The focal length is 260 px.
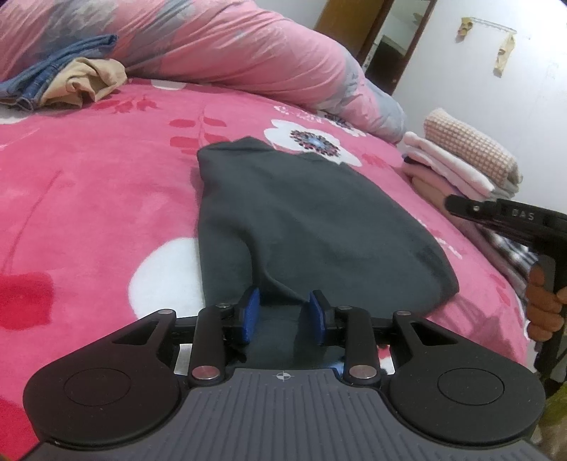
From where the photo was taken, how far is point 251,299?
124 mm

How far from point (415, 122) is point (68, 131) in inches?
81.47

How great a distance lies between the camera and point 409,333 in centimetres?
7.9

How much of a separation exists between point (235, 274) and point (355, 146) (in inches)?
25.04

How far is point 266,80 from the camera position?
0.66 meters

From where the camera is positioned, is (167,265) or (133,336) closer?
(133,336)

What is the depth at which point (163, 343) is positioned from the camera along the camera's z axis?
75 millimetres

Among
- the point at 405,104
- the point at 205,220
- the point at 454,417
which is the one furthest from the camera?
the point at 405,104

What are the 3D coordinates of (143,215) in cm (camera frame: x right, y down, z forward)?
(-11.2, -1.3, 18.7)

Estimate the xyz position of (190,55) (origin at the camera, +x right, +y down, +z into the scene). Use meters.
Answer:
(-0.230, -0.429, 0.507)

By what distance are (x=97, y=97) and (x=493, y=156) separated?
31.75 inches

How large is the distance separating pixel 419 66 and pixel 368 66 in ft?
3.59

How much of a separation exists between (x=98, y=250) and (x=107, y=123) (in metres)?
0.27

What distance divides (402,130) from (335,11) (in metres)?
1.75

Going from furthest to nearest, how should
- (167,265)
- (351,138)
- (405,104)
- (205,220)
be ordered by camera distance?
(405,104) → (351,138) → (205,220) → (167,265)

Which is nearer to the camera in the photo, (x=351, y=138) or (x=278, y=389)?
(x=278, y=389)

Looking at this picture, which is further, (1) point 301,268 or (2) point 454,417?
(1) point 301,268

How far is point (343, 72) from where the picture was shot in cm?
75.9

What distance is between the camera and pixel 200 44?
1.599 ft

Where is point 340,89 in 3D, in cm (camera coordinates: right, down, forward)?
(19.3, -49.4, 80.7)

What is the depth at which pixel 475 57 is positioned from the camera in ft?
3.79

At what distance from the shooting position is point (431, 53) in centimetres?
151.5

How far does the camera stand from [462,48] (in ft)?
4.06
